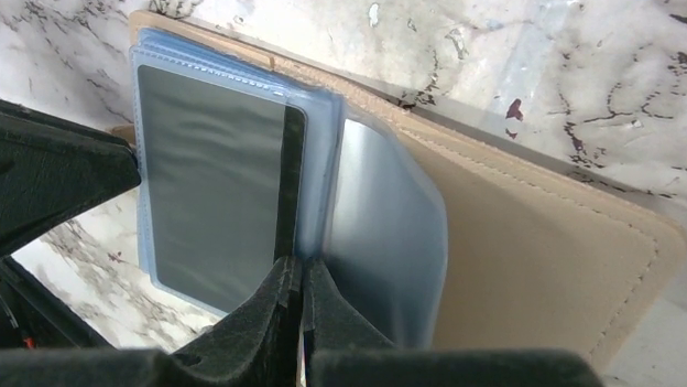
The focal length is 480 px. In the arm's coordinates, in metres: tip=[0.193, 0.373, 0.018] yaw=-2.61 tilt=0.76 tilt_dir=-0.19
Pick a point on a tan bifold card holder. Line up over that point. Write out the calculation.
Tan bifold card holder: at (566, 258)
Where the gripper would land: (314, 260)
Error right in the picture ≈ 0.070 m
Error up in the picture ≈ 0.025 m
Picture right, in the arm's axes = (cos(yaw), sin(yaw)) = (cos(-2.61), sin(-2.61)) = (-0.862, -0.507)
Picture up, in the arm's axes = (-sin(yaw), cos(yaw)) = (0.507, -0.862)
Move = error right * picture right + error up * picture up = 0.070 * (-0.862, -0.507) + 0.025 * (0.507, -0.862) = (-0.048, -0.057) m
Goal = tip + move = (0.193, 0.373) + (-0.048, -0.057) = (0.145, 0.316) m
Length of the move = sqrt((-0.048)^2 + (-0.057)^2) = 0.075 m
Lined up before moving (within 0.02 m)? 0.075 >= 0.02, so no
